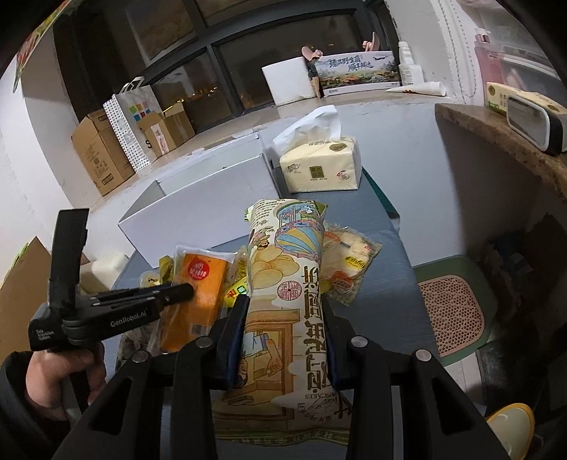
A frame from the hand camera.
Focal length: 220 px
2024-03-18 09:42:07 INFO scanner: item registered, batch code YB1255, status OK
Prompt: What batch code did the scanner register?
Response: YB1255

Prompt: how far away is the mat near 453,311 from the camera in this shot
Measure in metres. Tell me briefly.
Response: Maybe 0.614 meters.

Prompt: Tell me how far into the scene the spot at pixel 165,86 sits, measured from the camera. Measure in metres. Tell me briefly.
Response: 0.792 meters.

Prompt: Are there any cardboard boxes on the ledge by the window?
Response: Yes, there are brown cardboard boxes on the ledge at the left.

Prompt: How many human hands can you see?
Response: Just one.

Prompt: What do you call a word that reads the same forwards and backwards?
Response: It is called a palindrome.

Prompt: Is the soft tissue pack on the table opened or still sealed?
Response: It is opened, with a tissue sticking out of the top.

